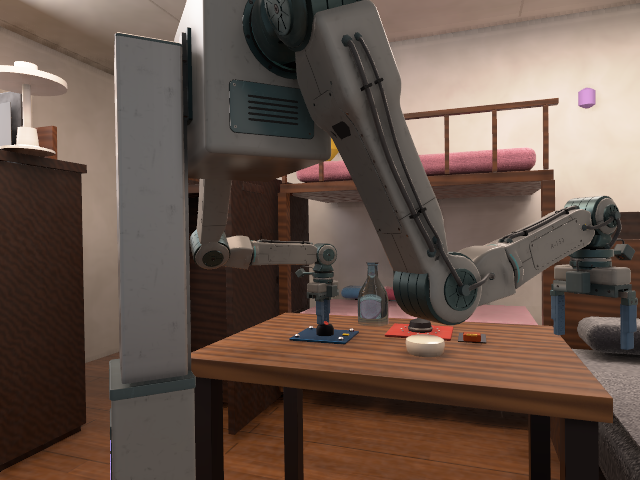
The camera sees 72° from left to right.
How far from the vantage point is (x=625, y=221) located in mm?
2236

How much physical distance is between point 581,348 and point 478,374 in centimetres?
166.9

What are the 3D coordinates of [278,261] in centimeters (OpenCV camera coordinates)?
(-12.2, 6.3, 129.5)

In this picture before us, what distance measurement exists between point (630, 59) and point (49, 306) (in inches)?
158.28

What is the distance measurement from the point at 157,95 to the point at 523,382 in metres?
0.902

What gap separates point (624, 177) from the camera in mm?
3086

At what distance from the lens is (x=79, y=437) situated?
247.5 centimetres

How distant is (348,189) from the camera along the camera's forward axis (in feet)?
8.996

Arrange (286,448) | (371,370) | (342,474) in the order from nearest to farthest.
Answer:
(371,370), (286,448), (342,474)

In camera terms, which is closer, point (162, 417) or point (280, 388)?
point (162, 417)

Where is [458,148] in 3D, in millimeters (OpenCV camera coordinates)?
(1087, -718, 3450)

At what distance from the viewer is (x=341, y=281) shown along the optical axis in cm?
378.4

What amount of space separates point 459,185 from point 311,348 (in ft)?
5.478

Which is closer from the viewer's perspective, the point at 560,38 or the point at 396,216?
the point at 396,216

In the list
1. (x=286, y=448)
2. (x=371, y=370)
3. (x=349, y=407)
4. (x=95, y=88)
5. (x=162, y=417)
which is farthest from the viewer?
(x=95, y=88)

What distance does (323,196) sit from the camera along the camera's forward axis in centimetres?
317.1

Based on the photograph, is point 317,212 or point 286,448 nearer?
point 286,448

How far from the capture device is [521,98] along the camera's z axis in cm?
329.6

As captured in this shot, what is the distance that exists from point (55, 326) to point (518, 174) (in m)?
2.662

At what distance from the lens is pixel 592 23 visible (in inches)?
123.45

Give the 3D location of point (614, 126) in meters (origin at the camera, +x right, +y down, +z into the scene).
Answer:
(2.078, -0.801, 3.101)

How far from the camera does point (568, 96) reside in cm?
319.3

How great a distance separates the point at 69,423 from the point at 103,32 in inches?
109.83
